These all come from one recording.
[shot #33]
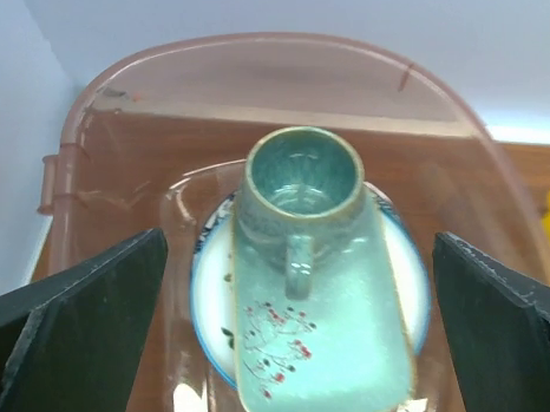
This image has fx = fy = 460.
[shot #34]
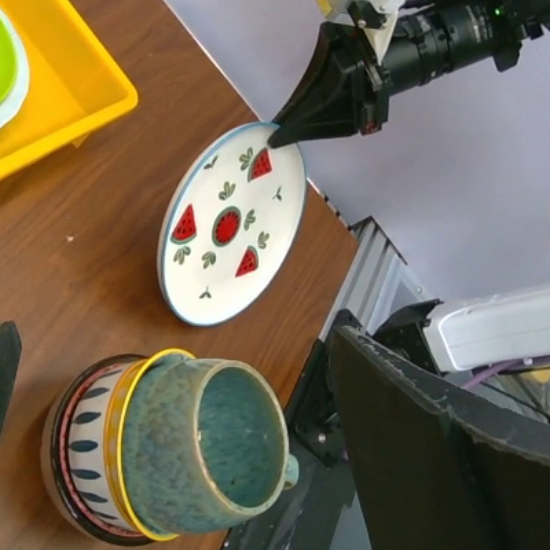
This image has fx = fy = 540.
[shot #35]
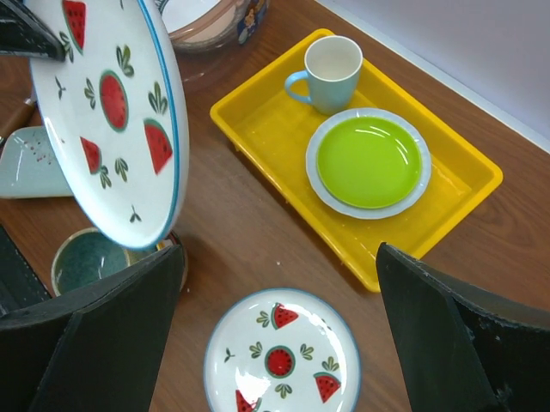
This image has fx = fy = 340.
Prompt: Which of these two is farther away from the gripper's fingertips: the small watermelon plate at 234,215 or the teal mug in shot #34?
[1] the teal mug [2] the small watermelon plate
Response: 2

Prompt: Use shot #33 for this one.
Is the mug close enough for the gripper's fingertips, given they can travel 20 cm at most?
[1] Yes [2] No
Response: 2

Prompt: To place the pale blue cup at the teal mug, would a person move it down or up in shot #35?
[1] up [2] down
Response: 2

